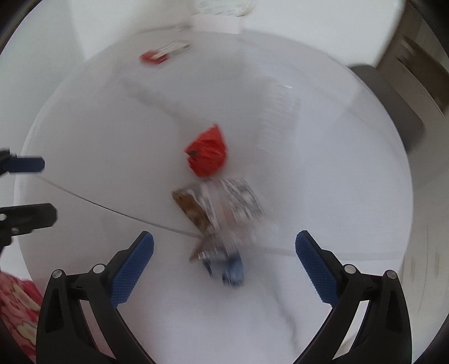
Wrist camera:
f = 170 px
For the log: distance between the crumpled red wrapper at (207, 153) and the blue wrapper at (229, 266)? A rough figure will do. 5 inches.
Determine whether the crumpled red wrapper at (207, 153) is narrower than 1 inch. No.
